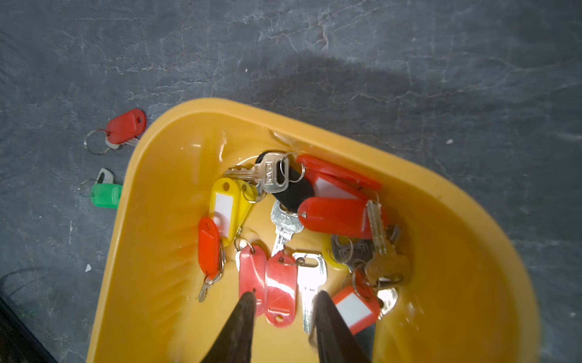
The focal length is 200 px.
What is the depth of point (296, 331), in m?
0.144
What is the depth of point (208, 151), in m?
0.126
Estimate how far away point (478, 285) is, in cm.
6.9
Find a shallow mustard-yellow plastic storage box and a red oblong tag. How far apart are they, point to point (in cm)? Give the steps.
Shallow mustard-yellow plastic storage box: pixel (463, 315), depth ≈ 7.7 cm
Red oblong tag: pixel (282, 274), depth ≈ 13.7 cm
Gap across the image ≈ 7.0 cm
Depth gap = 13.7 - 7.7 = 6.0 cm
Straight-line distance = sqrt(gap across the image^2 + depth gap^2) = sqrt(7.0^2 + 6.0^2) = 9.2 cm
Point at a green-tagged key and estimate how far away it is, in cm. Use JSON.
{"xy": [106, 193], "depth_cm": 19.8}
